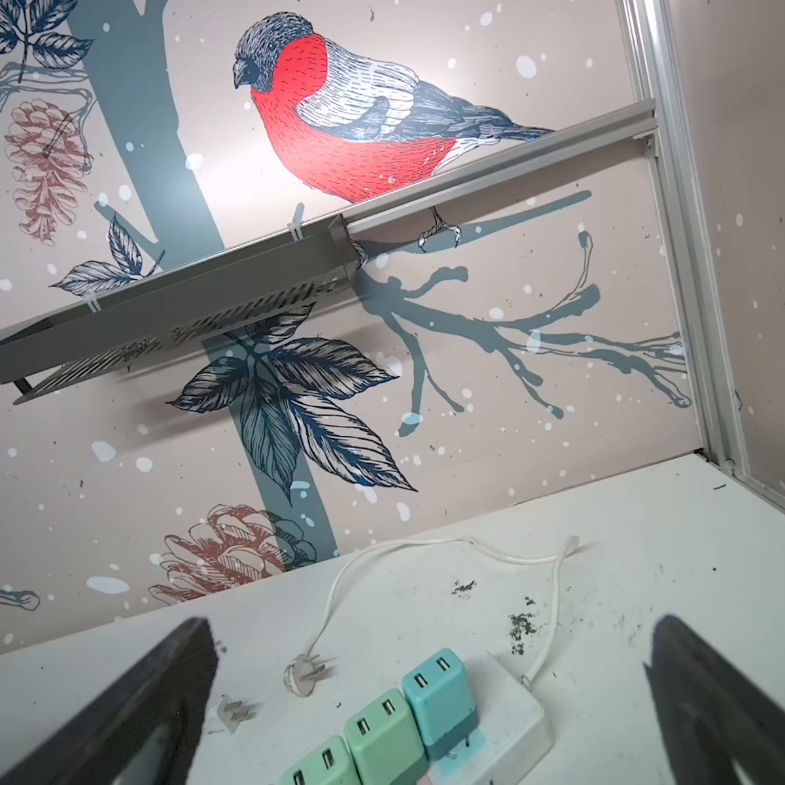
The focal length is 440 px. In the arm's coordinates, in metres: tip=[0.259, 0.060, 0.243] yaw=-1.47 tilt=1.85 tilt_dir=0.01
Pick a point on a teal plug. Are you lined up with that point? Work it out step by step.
Teal plug: at (436, 685)
Spot straight below the gripper: below the picture
Offset right in the picture ≈ -0.041 m
Offset up in the picture ≈ 0.169 m
Picture right, in the arm's axes = (cos(yaw), sin(yaw)) = (cos(-1.47), sin(-1.47)) = (0.101, -0.995)
Picture up, in the arm's axes = (-sin(yaw), cos(yaw)) = (0.995, 0.101)
Move = offset right * picture right + offset up * picture up = -0.041 * (0.101, -0.995) + 0.169 * (0.995, 0.101) = (0.164, 0.058) m
Goal = tip + move = (0.259, 0.060) + (0.164, 0.058) = (0.423, 0.118) m
Length of the move = sqrt(0.164^2 + 0.058^2) = 0.174 m
Lined up (within 0.02 m)? 0.174 >= 0.02, so no
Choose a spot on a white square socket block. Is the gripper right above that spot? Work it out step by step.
White square socket block: at (501, 750)
Spot straight below the gripper: below the picture
Offset right in the picture ≈ -0.012 m
Offset up in the picture ≈ 0.160 m
Picture right, in the arm's axes = (cos(yaw), sin(yaw)) = (cos(-1.47), sin(-1.47)) = (0.101, -0.995)
Picture up, in the arm's axes = (-sin(yaw), cos(yaw)) = (0.995, 0.101)
Move = offset right * picture right + offset up * picture up = -0.012 * (0.101, -0.995) + 0.160 * (0.995, 0.101) = (0.158, 0.028) m
Goal = tip + move = (0.259, 0.060) + (0.158, 0.028) = (0.417, 0.088) m
Length of the move = sqrt(0.158^2 + 0.028^2) = 0.160 m
Lined up (within 0.02 m)? 0.160 >= 0.02, so no
